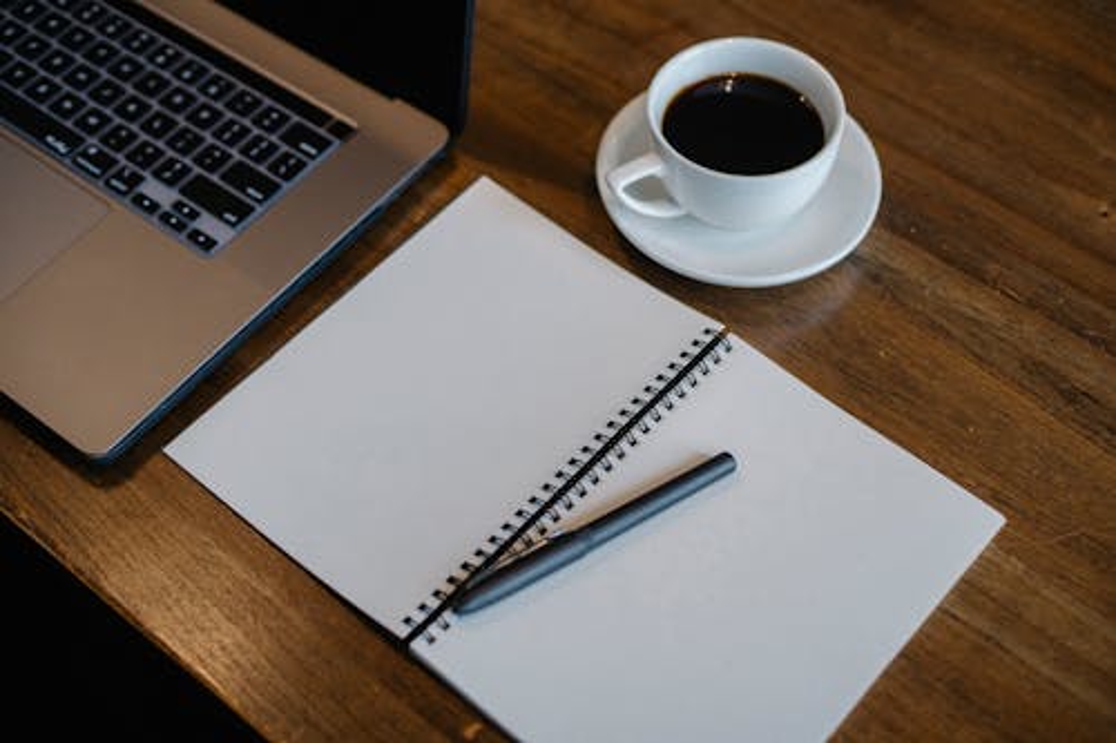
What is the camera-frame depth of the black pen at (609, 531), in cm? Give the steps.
Edges: (452, 612), (734, 456)
True size across the view ~ 16.4 cm
Apparent size = sqrt((734 - 452)**2 + (612 - 456)**2) = 322 px
Focal length ~ 1120 px
Distance = focal length * true size / apparent size = 1120 * 16.4 / 322 = 57.0 cm
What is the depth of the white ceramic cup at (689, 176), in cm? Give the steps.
Edges: (609, 170), (832, 168)
True size across the view ~ 13.1 cm
Apparent size = sqrt((832 - 609)**2 + (170 - 168)**2) = 223 px
Distance = focal length * true size / apparent size = 1120 * 13.1 / 223 = 65.8 cm
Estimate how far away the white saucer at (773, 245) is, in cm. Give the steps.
Edges: (595, 178), (879, 210)
True size across the view ~ 17.4 cm
Apparent size = sqrt((879 - 595)**2 + (210 - 178)**2) = 286 px
Distance = focal length * true size / apparent size = 1120 * 17.4 / 286 = 68.1 cm
